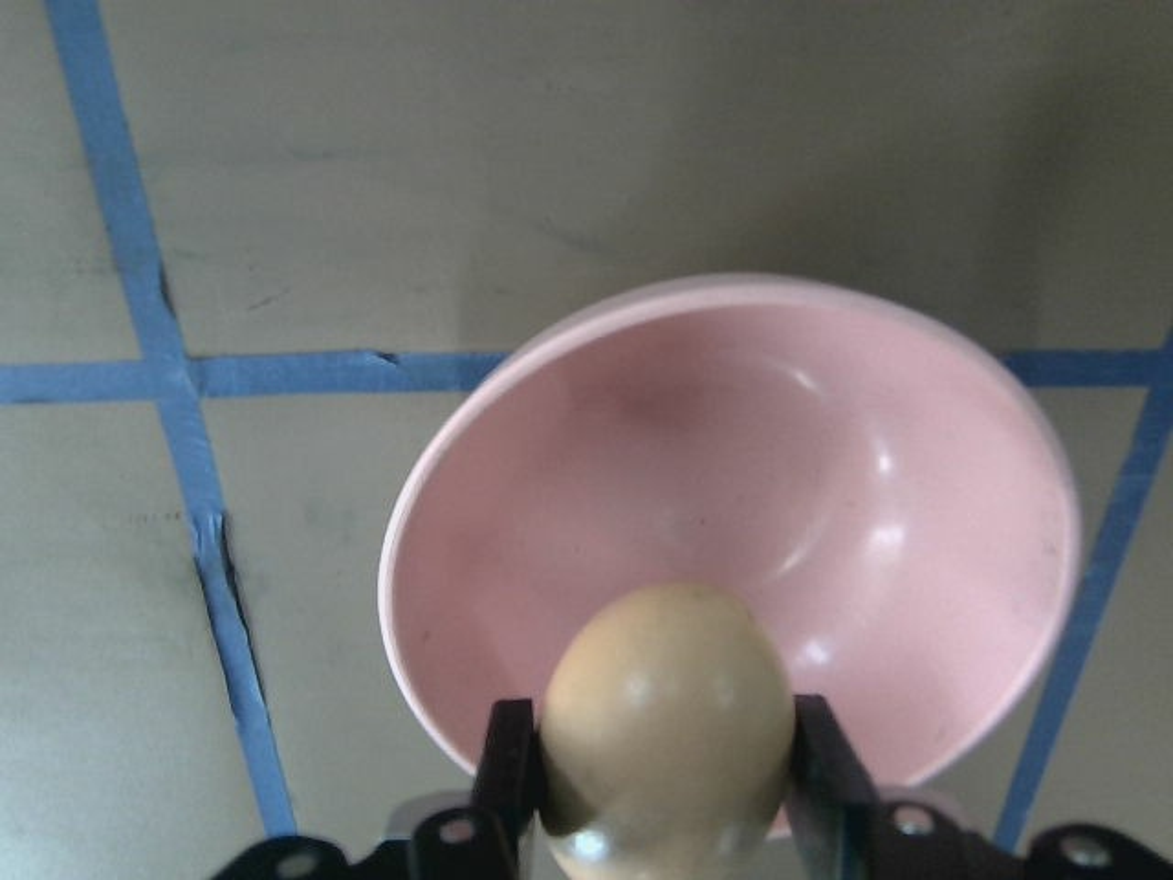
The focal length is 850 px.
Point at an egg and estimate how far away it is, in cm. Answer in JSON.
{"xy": [666, 732], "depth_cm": 12.9}
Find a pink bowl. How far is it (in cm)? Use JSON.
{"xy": [792, 444], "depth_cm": 19.9}
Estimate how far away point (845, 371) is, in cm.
17.6
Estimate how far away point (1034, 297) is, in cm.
19.4
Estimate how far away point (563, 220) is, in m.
0.180
